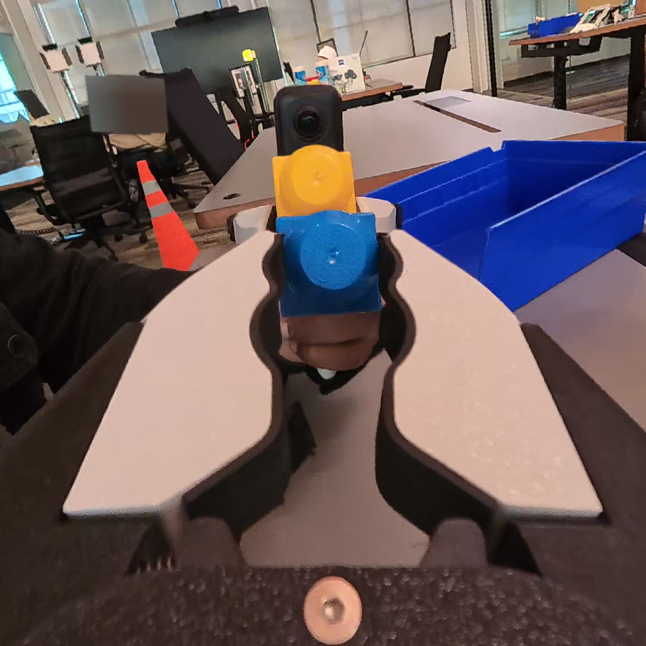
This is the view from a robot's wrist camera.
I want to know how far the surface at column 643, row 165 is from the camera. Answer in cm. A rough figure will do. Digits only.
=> 49
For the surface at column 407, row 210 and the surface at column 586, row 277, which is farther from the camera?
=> surface at column 407, row 210
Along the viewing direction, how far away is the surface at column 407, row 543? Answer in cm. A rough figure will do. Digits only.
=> 29
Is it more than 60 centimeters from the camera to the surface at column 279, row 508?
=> no
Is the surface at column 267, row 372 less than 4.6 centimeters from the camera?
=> no
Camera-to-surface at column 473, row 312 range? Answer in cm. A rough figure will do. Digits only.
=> 10
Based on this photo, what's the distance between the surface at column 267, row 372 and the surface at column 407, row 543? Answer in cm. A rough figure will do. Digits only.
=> 24
